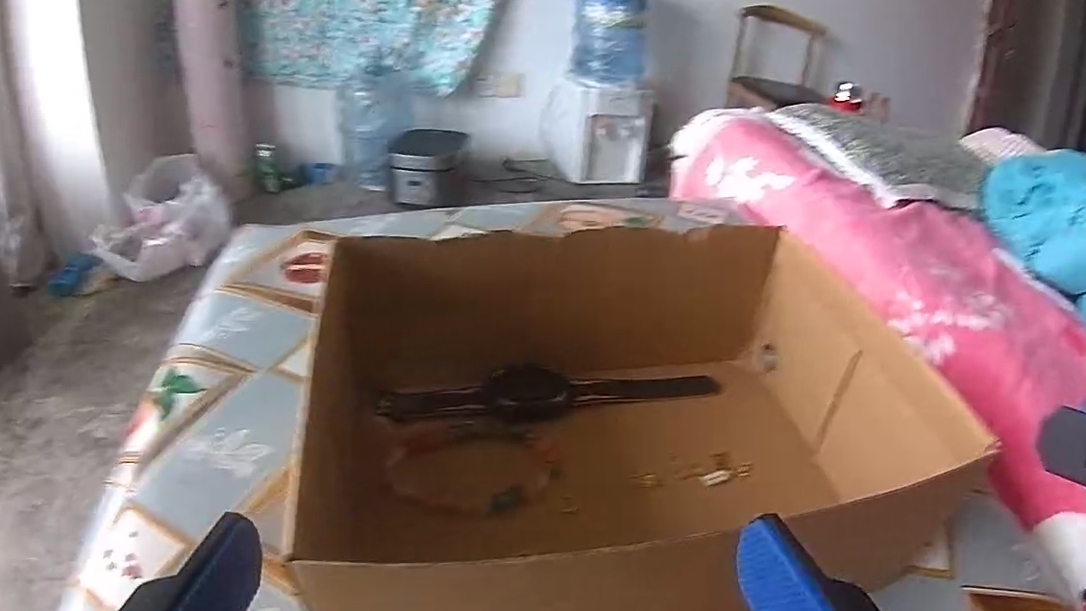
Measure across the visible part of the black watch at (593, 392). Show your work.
Actual span ≈ 22.4 cm
Edge pixels: (387, 392), (717, 392)
Span in pixels = 717 - 387 = 330 px
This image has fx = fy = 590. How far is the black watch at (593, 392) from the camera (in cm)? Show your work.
Distance = focal length × actual span / span in pixels = 590 × 22.4 / 330 = 40.0 cm
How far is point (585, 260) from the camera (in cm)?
35.4
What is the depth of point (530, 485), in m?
0.324
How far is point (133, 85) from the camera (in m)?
1.416
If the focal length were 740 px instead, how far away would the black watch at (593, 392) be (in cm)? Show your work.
Distance = focal length × actual span / span in pixels = 740 × 22.4 / 330 = 50.2 cm
